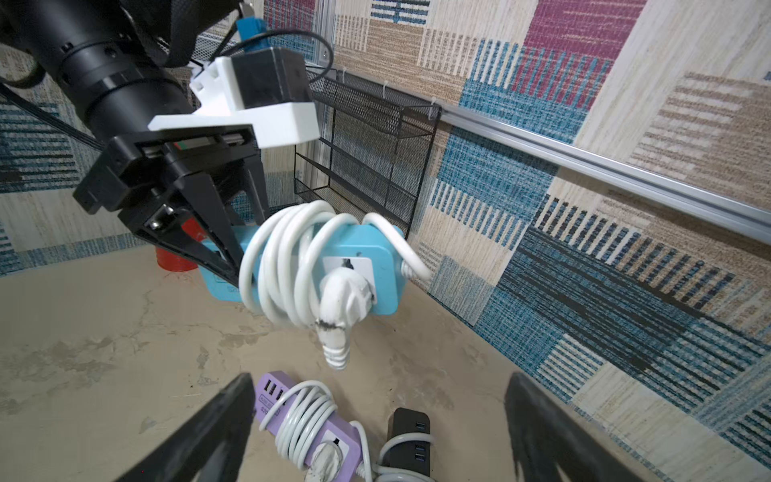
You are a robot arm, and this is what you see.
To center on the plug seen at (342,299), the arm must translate left.
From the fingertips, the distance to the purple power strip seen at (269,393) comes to 32.6 centimetres.
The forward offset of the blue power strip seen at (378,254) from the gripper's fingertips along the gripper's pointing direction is 8.1 centimetres.
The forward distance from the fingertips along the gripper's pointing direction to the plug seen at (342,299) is 6.5 centimetres.
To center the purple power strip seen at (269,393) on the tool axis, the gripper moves 14.7 centimetres left and 23.8 centimetres down.
